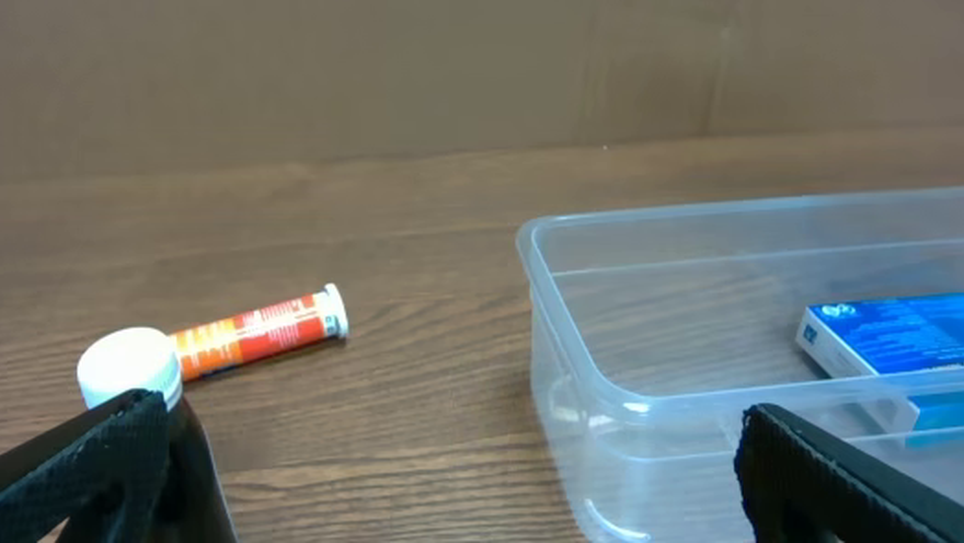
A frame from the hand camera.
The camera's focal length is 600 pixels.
The off-center distance of the bottle at (127, 361) from the gripper centerline is 106 mm left.
Seen from the wrist camera, the container at (676, 288) is offset from the fingertips by 127 mm right.
The approach depth from the fingertips to the bottle at (127, 361) is about 84 mm.
To be level with the container at (676, 288), the gripper must still advance 215 mm.
